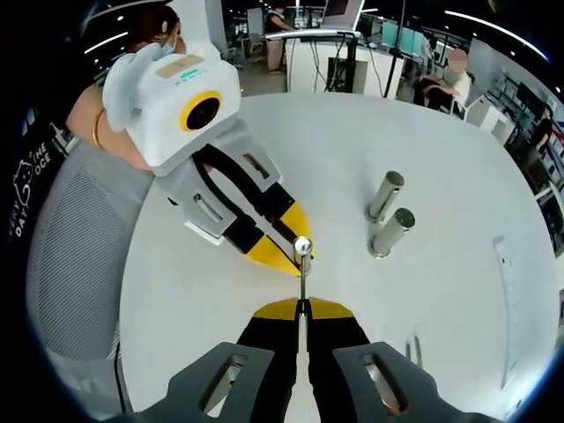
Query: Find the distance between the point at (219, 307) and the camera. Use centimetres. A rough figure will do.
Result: 16 cm.
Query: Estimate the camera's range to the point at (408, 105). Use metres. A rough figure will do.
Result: 0.39 m.
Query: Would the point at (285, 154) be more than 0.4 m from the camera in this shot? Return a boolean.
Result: False
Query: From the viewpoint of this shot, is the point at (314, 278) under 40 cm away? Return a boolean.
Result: True
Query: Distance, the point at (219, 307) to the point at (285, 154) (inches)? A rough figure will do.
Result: 9 in.
